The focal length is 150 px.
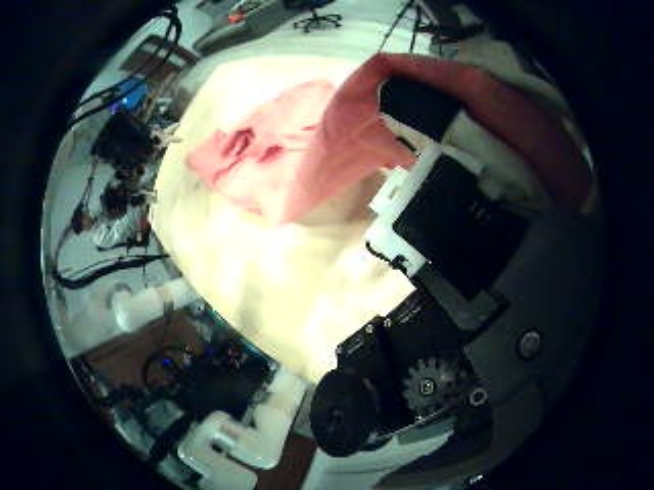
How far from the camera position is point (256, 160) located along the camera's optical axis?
0.283 meters

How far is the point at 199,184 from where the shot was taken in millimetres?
348

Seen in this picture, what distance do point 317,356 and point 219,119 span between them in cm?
69.1

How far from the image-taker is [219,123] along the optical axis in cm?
31.5

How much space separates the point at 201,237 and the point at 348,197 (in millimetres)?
402

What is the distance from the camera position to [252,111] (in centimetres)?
27.7

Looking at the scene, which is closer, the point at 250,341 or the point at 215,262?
the point at 215,262

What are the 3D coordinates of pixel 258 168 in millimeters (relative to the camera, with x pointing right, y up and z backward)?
(-131, 149, -284)

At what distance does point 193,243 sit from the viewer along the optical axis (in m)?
0.372

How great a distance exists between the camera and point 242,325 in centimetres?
35.7

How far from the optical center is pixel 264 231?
31.3 cm

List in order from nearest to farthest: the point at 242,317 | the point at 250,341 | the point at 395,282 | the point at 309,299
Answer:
the point at 395,282 < the point at 309,299 < the point at 242,317 < the point at 250,341

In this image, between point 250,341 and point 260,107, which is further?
point 250,341

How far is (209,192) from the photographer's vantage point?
13.41 inches

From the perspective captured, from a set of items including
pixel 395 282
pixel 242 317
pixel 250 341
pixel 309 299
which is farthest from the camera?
pixel 250 341

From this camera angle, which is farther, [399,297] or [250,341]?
[250,341]

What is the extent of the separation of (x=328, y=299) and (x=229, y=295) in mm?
262

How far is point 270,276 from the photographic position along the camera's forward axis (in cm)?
32.0

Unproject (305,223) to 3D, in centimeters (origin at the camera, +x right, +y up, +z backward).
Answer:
(-3.2, 3.3, -29.2)

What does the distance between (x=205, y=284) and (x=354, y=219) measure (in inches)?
17.63

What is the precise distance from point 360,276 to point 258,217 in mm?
242

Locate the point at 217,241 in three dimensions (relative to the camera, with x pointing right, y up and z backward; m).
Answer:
(-0.267, -0.002, -0.347)

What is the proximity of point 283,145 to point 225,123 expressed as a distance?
228 millimetres
